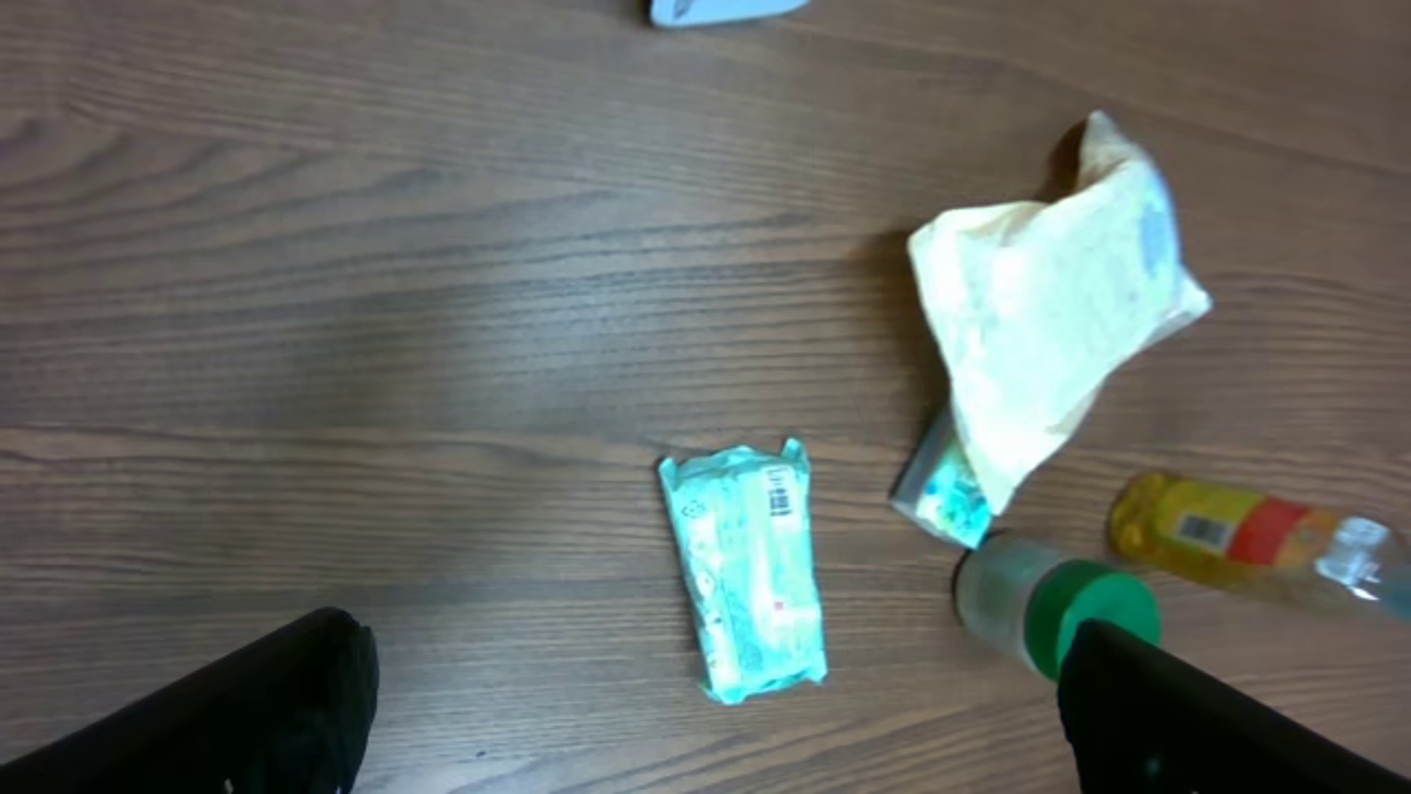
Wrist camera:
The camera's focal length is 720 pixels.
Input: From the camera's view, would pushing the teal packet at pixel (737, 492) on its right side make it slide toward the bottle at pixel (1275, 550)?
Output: No
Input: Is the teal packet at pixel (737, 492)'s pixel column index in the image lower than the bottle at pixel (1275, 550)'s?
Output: Yes
